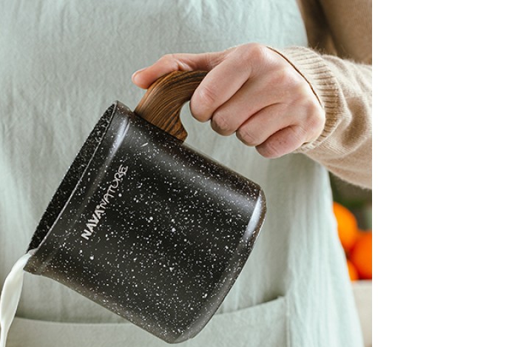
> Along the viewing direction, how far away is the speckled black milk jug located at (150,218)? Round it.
0.91 m
